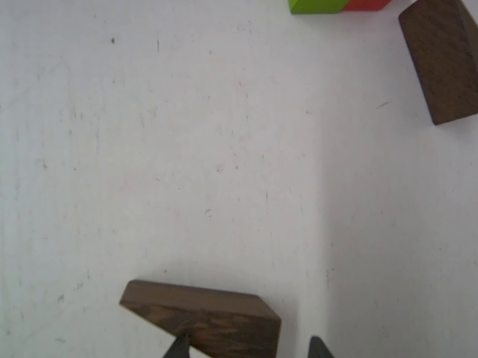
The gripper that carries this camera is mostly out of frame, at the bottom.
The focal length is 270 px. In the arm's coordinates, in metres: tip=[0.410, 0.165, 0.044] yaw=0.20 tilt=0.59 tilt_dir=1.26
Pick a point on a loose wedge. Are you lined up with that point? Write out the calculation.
Loose wedge: at (213, 326)
Going straight down, the gripper lands at: (238, 343)
Error right in the image ≈ -0.009 m
Error up in the image ≈ 0.006 m
Image right, in the arm's axes = (cos(yaw), sin(yaw)) = (cos(0.20), sin(0.20)) = (0.980, 0.199)
Image up, in the arm's axes = (-sin(yaw), cos(yaw)) = (-0.199, 0.980)
Move = error right · image right + error up · image up = -0.009 · (0.980, 0.199) + 0.006 · (-0.199, 0.980) = (-0.010, 0.004) m
Goal = tip + move = (0.410, 0.165) + (-0.010, 0.004) = (0.400, 0.169) m
Distance to move = √((-0.010)² + 0.004²) = 0.011 m
Lined up (within 0.02 m)? 0.011 < 0.02, so yes
